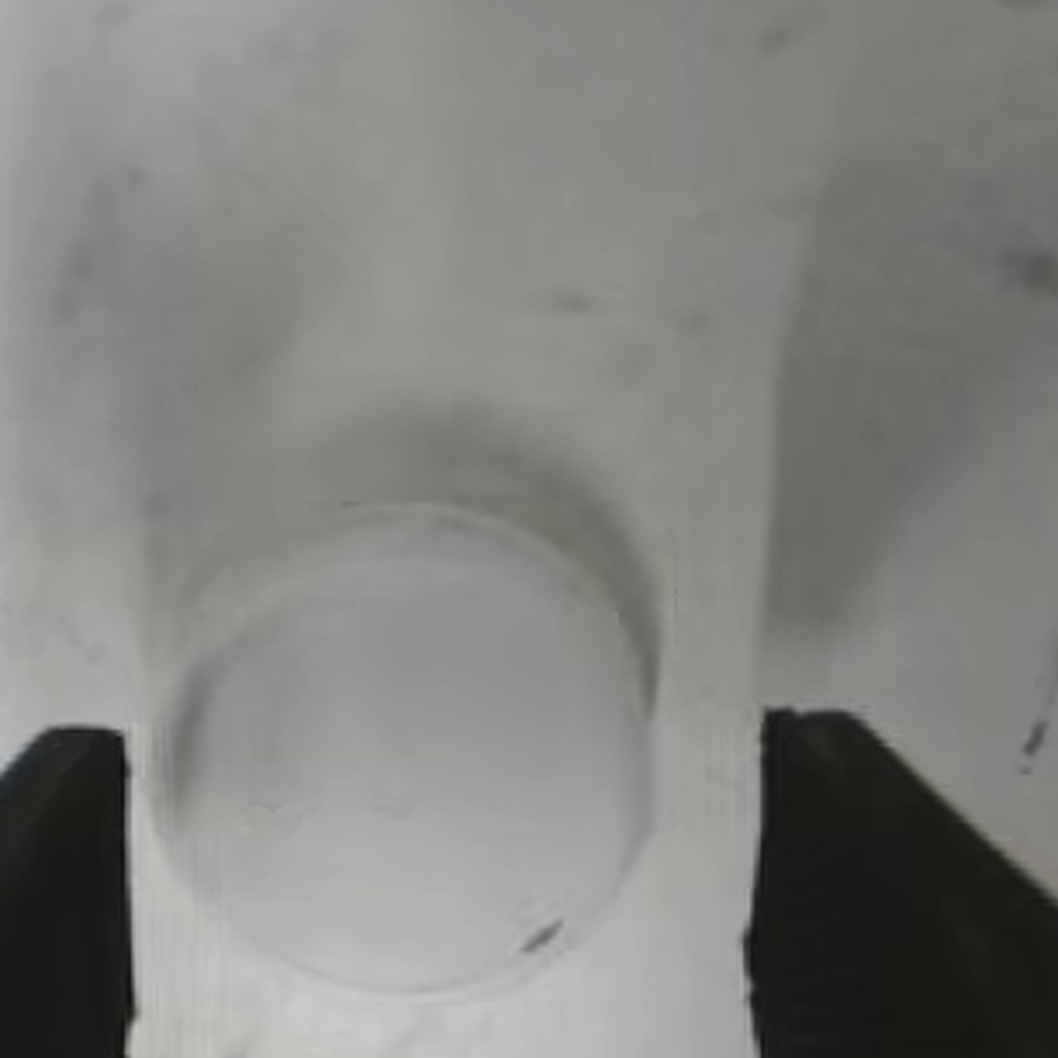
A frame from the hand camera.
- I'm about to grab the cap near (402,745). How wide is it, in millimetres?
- roughly 39mm
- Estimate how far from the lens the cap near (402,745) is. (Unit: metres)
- Maybe 0.128m.
